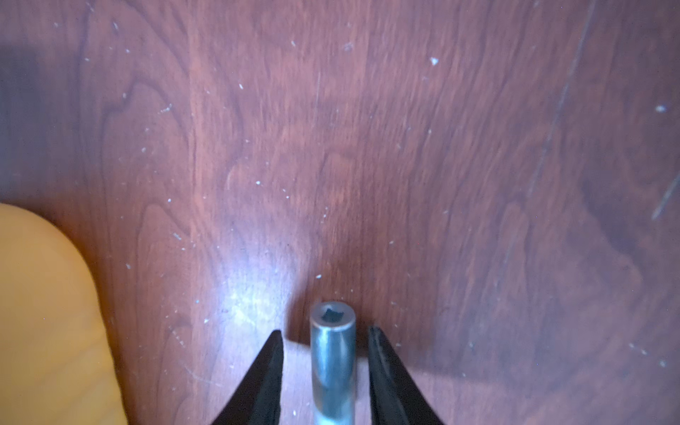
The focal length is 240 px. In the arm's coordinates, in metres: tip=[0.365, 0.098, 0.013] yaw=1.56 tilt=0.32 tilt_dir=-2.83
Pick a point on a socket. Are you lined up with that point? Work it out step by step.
Socket: pixel (333, 353)
Going straight down, the gripper lands at: (332, 345)
Error right in the picture ~ 0.002 m
Error up in the picture ~ 0.006 m (as if seen from straight overhead; perspective puts the point's pixel below the landing spot)
Picture right, in the arm's axes = (cos(yaw), sin(yaw)) = (cos(1.56), sin(1.56)) = (0.011, 1.000)
Picture up, in the arm's axes = (-sin(yaw), cos(yaw)) = (-1.000, 0.011)
Move = error right * picture right + error up * picture up = 0.002 * (0.011, 1.000) + 0.006 * (-1.000, 0.011) = (-0.006, 0.002) m
Target = tip + move = (0.365, 0.098) + (-0.006, 0.002) = (0.359, 0.100) m
Distance to move = sqrt((-0.006)**2 + 0.002**2) = 0.006 m
Lined up (within 0.02 m)? 0.006 < 0.02, so yes
